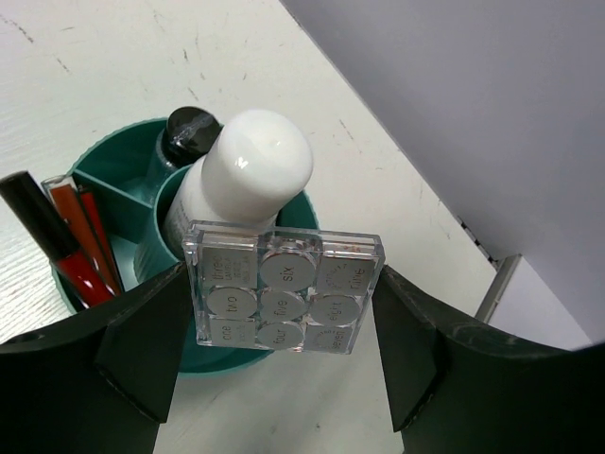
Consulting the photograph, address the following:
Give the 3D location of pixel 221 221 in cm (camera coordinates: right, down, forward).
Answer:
(-2.7, -0.3, 13.6)

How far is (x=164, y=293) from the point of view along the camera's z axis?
0.115 m

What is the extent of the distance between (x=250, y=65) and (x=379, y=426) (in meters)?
0.371

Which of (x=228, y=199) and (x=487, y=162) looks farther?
(x=487, y=162)

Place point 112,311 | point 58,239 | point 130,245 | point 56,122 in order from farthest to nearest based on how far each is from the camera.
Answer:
point 56,122, point 130,245, point 58,239, point 112,311

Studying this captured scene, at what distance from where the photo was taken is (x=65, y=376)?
0.217 feet

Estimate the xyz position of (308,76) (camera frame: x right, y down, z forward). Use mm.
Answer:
(15, -177, 424)

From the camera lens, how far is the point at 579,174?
1.326 ft

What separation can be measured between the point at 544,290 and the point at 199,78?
0.504 m

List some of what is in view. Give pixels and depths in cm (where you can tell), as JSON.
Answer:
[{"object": "teal round divided tub", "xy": [118, 180]}, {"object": "tall white bottle", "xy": [250, 176], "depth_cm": 12.5}]

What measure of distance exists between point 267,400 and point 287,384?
2.1 cm

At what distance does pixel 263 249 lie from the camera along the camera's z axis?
0.127 meters

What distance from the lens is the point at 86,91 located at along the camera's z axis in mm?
299

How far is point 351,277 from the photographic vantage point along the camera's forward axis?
0.134 m

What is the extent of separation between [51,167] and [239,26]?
250mm

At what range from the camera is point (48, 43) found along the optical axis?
29.7 centimetres

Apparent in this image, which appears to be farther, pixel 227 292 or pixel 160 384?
pixel 227 292

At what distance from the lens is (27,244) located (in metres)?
0.246
